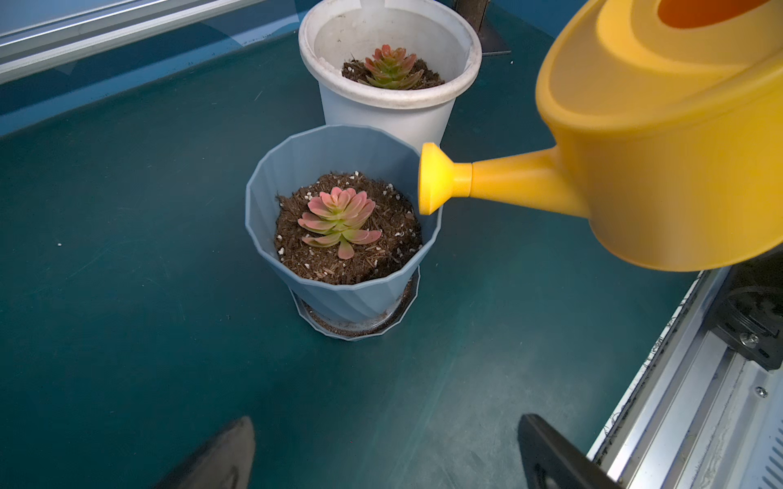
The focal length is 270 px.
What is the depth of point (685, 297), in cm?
32.4
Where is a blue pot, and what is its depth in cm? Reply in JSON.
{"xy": [339, 292], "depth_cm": 16.7}
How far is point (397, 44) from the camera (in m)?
0.31
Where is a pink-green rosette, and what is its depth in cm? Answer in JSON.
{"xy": [392, 67], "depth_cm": 26.9}
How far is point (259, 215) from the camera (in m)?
0.20
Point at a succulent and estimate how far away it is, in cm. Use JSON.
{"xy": [339, 223], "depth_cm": 21.1}
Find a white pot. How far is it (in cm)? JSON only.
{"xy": [381, 110], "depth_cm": 22.5}
